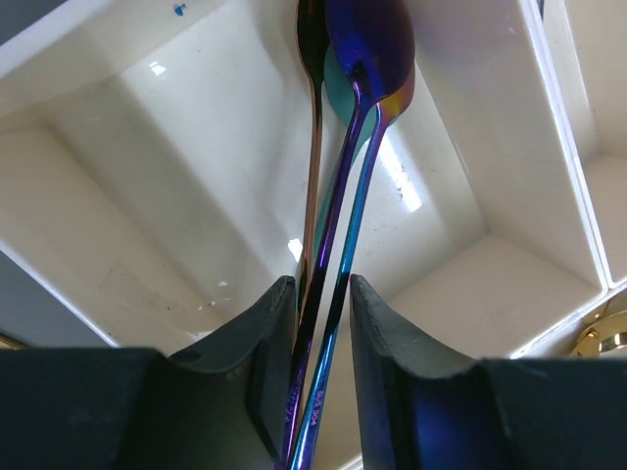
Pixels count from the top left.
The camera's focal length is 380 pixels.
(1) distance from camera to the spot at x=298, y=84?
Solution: 15.8 cm
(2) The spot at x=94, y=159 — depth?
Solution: 15.2 cm
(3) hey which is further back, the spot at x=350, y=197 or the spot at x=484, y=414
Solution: the spot at x=350, y=197
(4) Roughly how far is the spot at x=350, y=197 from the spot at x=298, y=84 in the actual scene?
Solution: 5.6 cm
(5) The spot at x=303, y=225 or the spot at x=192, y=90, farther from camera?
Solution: the spot at x=303, y=225
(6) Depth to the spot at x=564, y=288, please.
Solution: 15.5 cm
